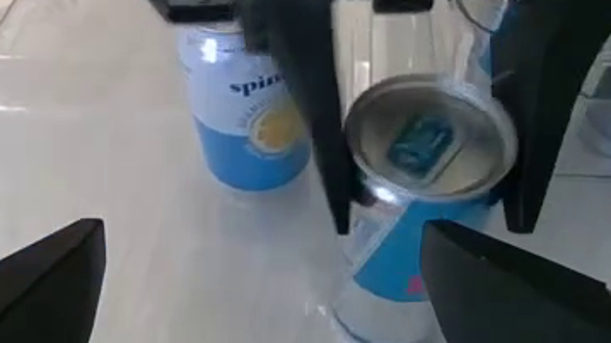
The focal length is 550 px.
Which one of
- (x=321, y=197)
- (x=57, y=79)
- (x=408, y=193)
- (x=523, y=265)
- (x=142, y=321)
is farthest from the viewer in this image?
(x=57, y=79)

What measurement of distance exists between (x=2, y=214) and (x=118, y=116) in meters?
0.10

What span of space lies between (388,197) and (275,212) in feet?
0.53

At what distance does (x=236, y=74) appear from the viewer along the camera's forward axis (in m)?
0.25

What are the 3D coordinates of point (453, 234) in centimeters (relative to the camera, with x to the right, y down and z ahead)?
(2.5, 1.1, 10.3)

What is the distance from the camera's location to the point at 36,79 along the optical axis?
1.323ft

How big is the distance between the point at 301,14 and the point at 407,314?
0.13 metres

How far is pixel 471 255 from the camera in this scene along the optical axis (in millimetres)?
94

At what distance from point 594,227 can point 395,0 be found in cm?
20.7

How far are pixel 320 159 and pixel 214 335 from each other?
15.0cm

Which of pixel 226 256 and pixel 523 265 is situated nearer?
pixel 523 265

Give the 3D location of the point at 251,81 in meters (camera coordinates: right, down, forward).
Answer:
(-0.025, -0.042, 0.255)

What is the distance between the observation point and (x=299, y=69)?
169 millimetres

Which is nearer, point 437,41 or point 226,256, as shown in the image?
point 226,256

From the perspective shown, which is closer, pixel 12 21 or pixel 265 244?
pixel 265 244

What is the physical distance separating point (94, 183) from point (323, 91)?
0.740 ft

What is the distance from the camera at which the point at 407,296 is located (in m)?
0.21

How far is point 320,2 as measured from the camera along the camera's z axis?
160 mm

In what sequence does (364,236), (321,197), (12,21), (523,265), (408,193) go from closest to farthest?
(523,265) < (408,193) < (364,236) < (321,197) < (12,21)

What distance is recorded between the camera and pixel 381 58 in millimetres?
404

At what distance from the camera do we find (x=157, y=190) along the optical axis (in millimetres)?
340

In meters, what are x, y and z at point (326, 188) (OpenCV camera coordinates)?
(0.006, 0.005, 0.178)

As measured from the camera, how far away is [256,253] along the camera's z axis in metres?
0.31
